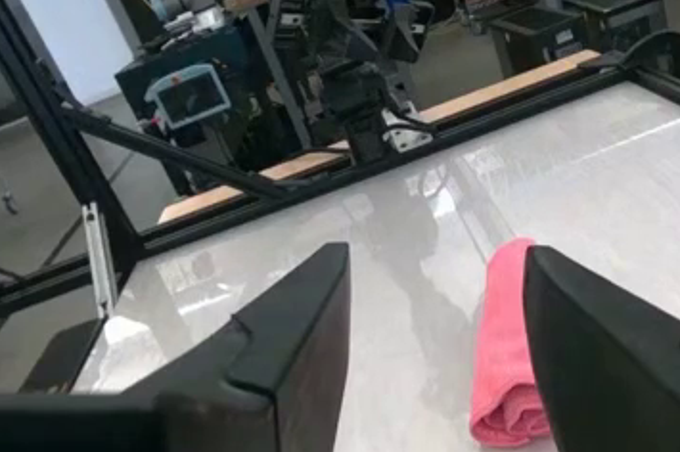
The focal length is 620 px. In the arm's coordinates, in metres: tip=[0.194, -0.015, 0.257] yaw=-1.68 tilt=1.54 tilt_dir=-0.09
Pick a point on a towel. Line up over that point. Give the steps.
Towel: pixel (506, 405)
Going straight down, the gripper lands: below the image
Error right in the image ≈ -0.024 m
Error up in the image ≈ 0.206 m
Image right, in the arm's axes = (cos(yaw), sin(yaw)) = (cos(-1.68), sin(-1.68)) = (-0.109, -0.994)
Image up, in the arm's axes = (-sin(yaw), cos(yaw)) = (0.994, -0.109)
Move = error right × image right + error up × image up = -0.024 × (-0.109, -0.994) + 0.206 × (0.994, -0.109) = (0.207, 0.001) m
Goal = tip + move = (0.194, -0.015) + (0.207, 0.001) = (0.401, -0.014) m
Distance to move = √(0.207² + 0.001²) = 0.207 m
Lined up before moving (within 0.02 m)? 0.207 ≥ 0.02, so no
